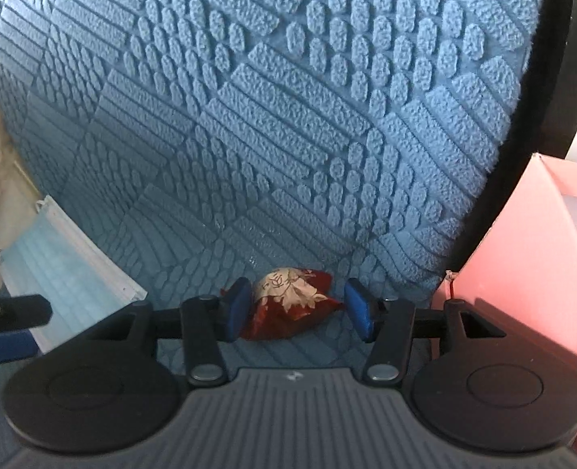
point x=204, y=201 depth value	7.5 in.
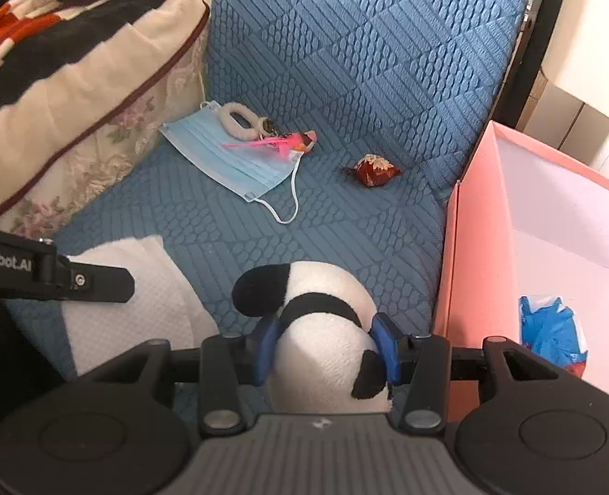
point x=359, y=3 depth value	11.2 in.
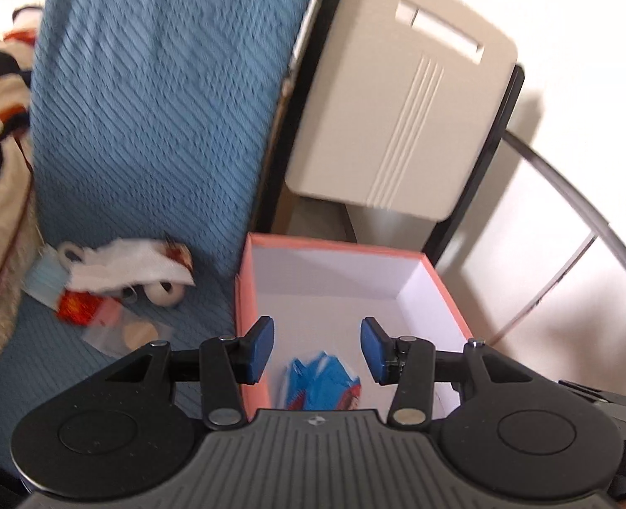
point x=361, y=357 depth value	18.3 in.
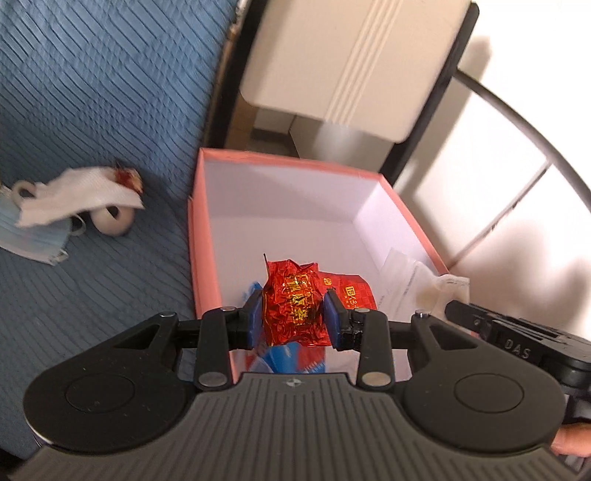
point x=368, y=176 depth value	17.4 in.
